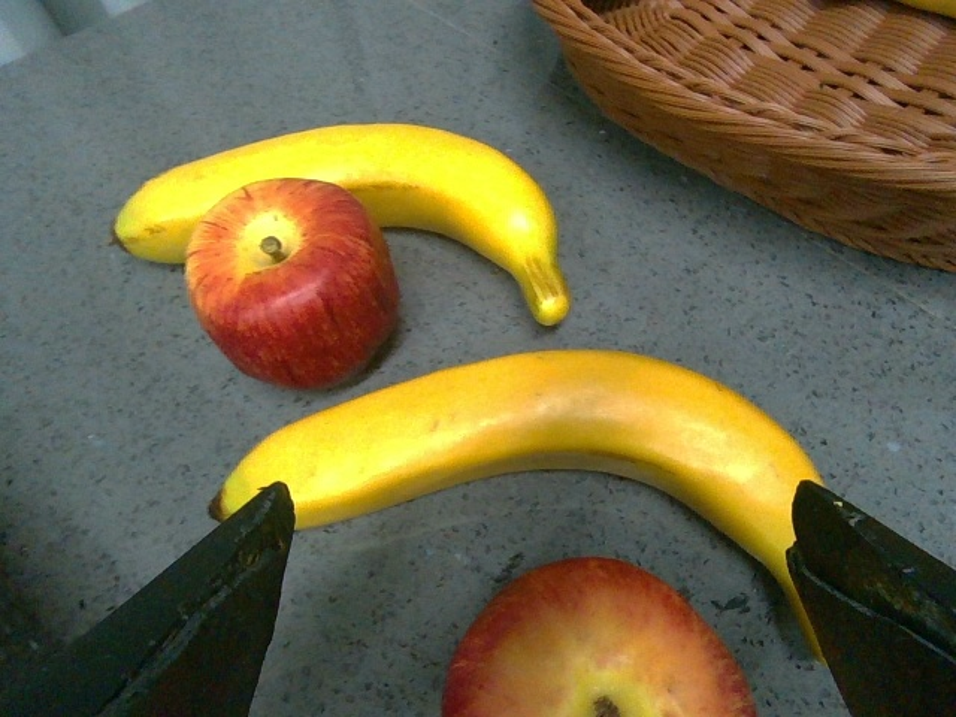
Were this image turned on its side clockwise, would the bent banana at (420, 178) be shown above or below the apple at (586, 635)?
above
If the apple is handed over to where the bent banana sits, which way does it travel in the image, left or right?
left
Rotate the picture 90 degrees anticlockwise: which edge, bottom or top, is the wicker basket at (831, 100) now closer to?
top
